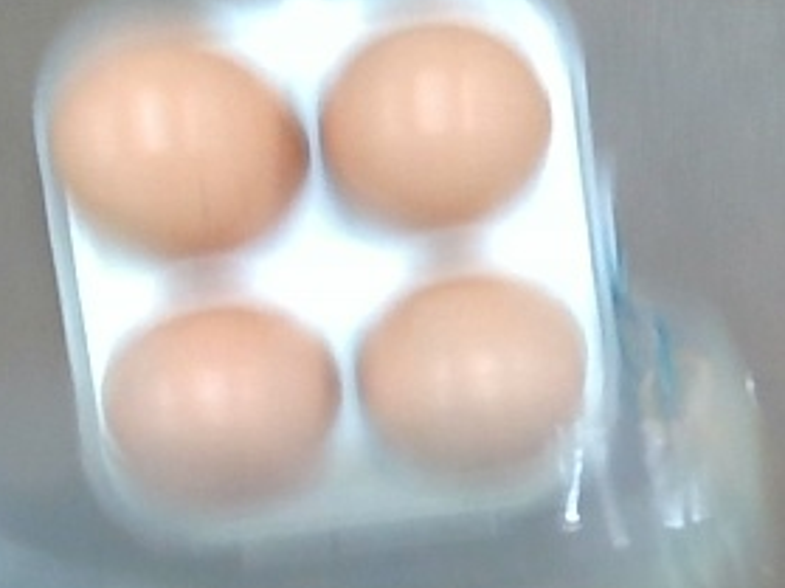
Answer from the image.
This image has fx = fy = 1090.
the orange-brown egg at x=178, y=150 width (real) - 5 cm.
